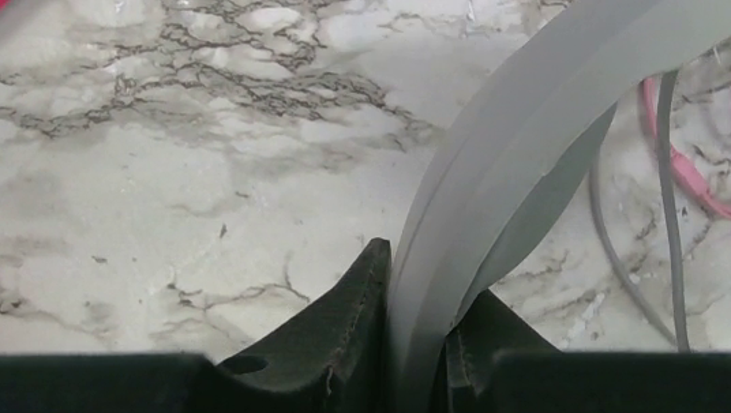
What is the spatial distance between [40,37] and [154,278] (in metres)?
0.115

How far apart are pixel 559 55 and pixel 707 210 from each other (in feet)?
0.915

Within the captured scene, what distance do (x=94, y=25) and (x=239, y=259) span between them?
12.0 centimetres

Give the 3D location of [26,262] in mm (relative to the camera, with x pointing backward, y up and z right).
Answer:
(-287, -24, -150)

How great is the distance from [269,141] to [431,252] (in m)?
0.203

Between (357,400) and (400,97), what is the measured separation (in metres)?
0.213

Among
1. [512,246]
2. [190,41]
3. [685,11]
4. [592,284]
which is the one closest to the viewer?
[685,11]

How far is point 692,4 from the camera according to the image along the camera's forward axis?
0.072 metres

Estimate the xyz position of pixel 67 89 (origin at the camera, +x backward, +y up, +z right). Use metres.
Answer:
(-0.269, 0.051, -0.126)

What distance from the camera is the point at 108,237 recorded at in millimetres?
287

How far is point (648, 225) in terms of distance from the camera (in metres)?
0.306

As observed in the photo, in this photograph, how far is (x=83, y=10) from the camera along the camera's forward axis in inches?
10.30

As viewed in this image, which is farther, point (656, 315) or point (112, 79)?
point (656, 315)

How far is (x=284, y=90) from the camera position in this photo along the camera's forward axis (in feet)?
0.904

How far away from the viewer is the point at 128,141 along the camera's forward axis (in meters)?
0.277

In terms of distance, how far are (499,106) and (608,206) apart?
24.2 cm

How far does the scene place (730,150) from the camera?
29.9 cm

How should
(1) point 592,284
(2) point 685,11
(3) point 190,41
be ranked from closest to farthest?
(2) point 685,11, (3) point 190,41, (1) point 592,284

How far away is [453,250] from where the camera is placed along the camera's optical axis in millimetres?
86

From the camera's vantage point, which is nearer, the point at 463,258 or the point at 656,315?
the point at 463,258

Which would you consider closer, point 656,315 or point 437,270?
point 437,270

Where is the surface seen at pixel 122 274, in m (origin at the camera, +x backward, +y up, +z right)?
(-0.292, -0.031, -0.111)

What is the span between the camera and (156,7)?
0.263m
